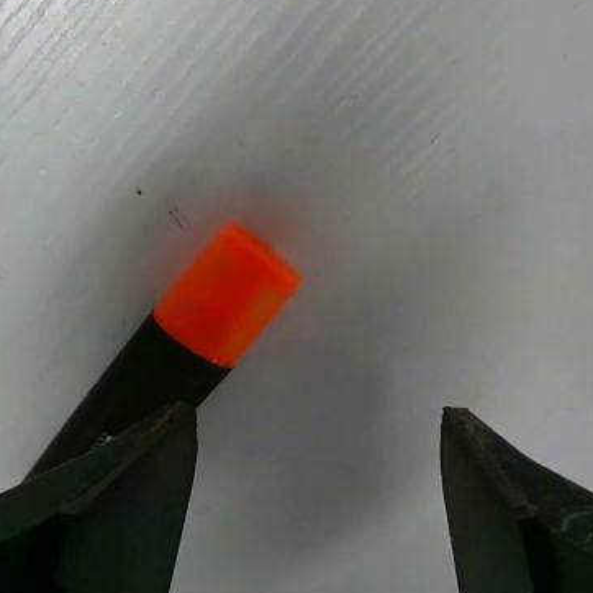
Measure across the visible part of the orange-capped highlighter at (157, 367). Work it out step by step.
Actual size ≈ 2.5 cm
Opposite edges: (128, 343), (199, 402)
Size in pixels = √((199 - 128)² + (402 - 343)²) = 92 px
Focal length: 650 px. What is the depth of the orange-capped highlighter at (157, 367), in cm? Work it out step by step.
Depth = focal length · actual size / size in pixels = 650 · 2.5 / 92 = 17.7 cm
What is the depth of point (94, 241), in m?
0.168
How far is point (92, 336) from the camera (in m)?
0.179
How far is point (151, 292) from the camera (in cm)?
17.8
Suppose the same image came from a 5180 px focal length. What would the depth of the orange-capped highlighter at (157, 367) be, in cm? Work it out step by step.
Depth = focal length · actual size / size in pixels = 5180 · 2.5 / 92 = 140.8 cm
